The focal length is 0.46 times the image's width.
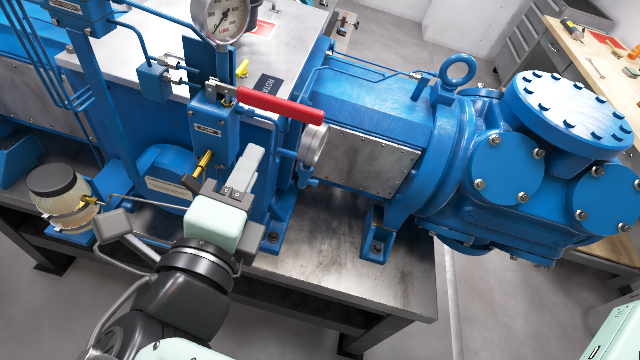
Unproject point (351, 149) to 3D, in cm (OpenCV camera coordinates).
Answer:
(8.5, -8.2, 81.3)

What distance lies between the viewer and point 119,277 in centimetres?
144.2

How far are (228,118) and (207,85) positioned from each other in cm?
5.1

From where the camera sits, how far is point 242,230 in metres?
0.29

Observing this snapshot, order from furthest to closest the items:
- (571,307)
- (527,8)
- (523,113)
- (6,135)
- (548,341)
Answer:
(527,8) → (571,307) → (548,341) → (6,135) → (523,113)

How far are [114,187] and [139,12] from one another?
16.39 inches

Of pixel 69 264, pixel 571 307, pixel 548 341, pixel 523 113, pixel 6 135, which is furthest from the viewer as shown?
pixel 571 307

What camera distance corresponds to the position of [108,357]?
0.19 meters

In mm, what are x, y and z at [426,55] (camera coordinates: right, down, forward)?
(1305, -1525, 3708)

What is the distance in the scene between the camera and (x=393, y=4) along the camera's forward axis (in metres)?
4.25

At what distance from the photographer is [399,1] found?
4.20 metres

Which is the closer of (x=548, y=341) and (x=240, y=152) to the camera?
(x=240, y=152)

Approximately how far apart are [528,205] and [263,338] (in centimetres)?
122.0

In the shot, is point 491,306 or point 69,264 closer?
point 69,264

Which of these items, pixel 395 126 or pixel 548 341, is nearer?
pixel 395 126

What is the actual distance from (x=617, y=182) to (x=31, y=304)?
2125 millimetres

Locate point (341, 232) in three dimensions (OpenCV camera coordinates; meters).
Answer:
(0.074, 0.180, 1.035)

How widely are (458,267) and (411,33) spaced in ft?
10.89

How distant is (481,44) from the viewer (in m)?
3.89

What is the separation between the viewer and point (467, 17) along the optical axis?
3700mm

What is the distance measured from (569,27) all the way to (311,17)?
2.59 meters

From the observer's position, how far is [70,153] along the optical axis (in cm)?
100.5

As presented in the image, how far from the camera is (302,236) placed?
99.4 cm
